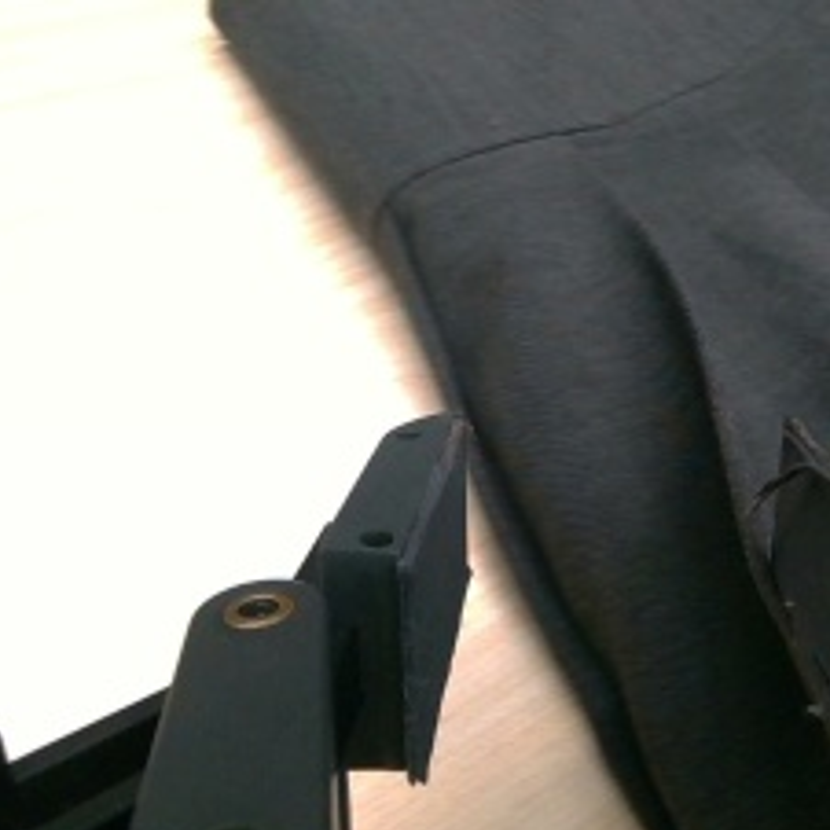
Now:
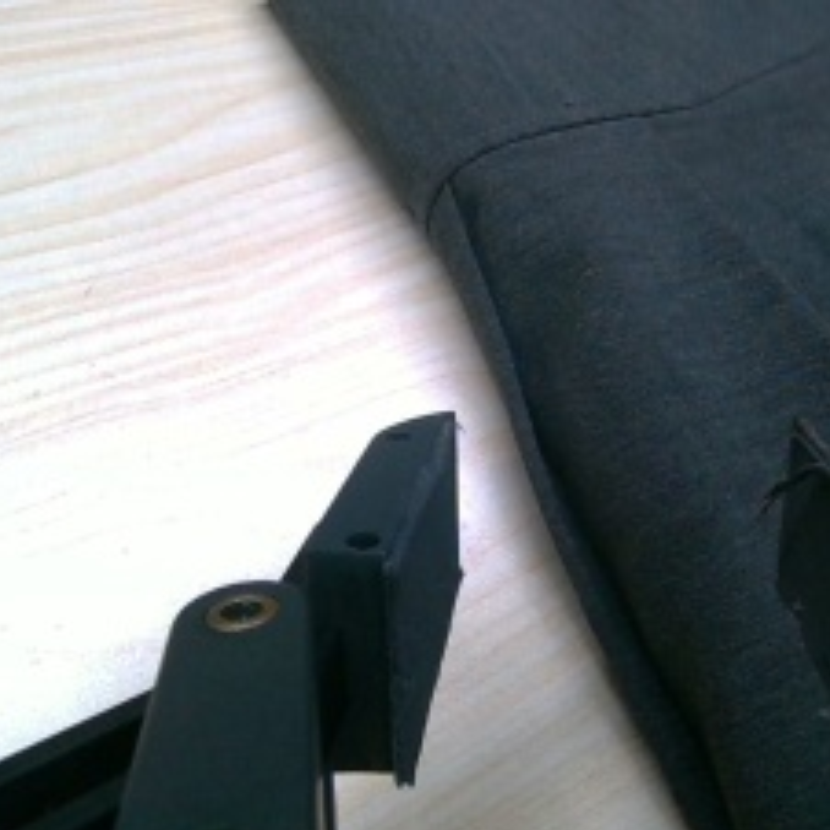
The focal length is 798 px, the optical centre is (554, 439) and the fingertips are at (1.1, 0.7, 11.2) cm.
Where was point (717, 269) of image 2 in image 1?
[627, 272]
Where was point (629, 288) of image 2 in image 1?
[545, 293]
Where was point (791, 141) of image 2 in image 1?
[700, 157]
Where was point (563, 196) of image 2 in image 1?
[488, 212]
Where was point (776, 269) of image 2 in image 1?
[685, 271]
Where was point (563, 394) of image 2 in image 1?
[492, 392]
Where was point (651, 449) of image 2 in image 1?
[565, 437]
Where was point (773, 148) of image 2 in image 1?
[683, 164]
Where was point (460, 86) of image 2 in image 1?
[396, 115]
